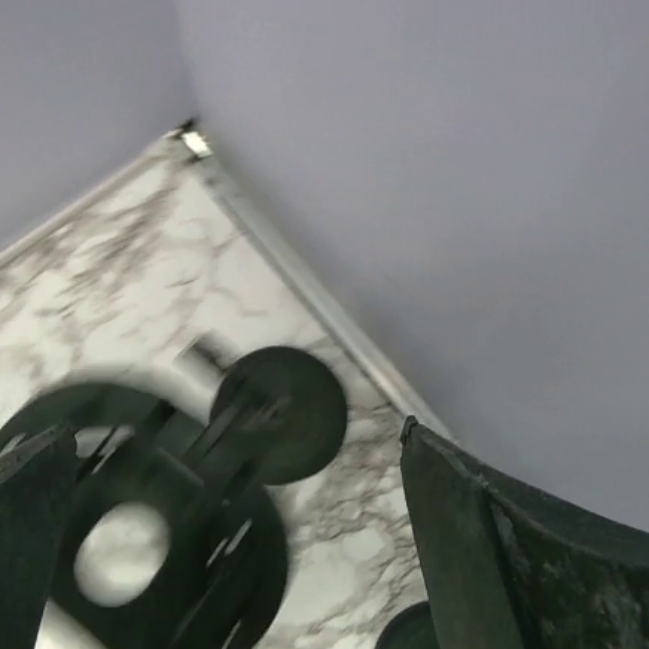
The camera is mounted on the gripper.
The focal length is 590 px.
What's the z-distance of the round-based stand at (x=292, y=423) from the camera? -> 18.4 inches.
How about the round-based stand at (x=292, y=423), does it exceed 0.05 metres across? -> Yep.
